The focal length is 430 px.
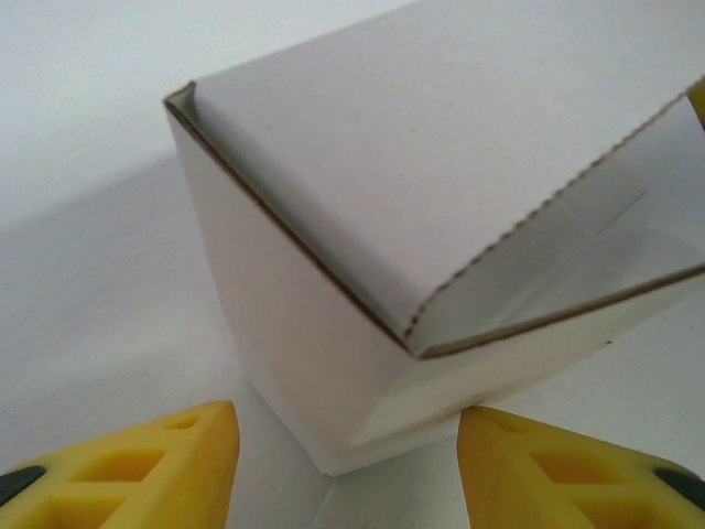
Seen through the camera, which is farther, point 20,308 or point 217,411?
point 20,308

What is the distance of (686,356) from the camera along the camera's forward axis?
168mm

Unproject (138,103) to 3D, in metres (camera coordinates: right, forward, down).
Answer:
(-0.086, 0.175, -0.066)

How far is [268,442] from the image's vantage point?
13.2 cm

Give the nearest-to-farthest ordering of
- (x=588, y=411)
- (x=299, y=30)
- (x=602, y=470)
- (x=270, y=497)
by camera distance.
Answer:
(x=602, y=470) → (x=270, y=497) → (x=588, y=411) → (x=299, y=30)

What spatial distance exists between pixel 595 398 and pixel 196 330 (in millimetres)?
141

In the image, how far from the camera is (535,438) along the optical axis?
74 millimetres

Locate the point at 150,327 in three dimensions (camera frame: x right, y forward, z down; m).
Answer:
(-0.064, 0.139, 0.020)

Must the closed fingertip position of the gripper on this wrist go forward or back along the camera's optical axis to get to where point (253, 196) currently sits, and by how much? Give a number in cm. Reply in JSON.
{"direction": "back", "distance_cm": 3.9}

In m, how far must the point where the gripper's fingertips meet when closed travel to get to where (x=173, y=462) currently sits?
0.040

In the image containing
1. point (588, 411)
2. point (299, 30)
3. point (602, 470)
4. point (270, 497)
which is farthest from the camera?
point (299, 30)

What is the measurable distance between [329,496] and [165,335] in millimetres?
72

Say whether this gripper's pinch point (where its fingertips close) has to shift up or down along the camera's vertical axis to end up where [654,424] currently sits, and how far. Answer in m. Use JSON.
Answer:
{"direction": "down", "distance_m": 0.022}

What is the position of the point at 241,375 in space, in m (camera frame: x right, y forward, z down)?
(-0.034, 0.139, 0.036)

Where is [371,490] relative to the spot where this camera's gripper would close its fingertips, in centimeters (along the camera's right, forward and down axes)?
(0.5, 3.8, 3.4)

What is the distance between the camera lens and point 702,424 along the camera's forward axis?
0.156 m

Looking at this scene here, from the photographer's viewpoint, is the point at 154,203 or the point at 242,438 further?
the point at 154,203

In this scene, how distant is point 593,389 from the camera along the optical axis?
0.505 feet

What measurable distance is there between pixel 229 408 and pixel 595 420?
0.128m

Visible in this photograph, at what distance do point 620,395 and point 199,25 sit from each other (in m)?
0.236

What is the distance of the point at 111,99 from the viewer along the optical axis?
0.173 metres

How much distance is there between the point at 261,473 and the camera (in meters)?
0.128

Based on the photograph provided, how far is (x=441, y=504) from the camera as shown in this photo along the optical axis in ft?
0.435

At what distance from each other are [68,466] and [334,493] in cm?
8.4

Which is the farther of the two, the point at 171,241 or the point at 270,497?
the point at 171,241

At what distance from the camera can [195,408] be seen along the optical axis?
0.086m
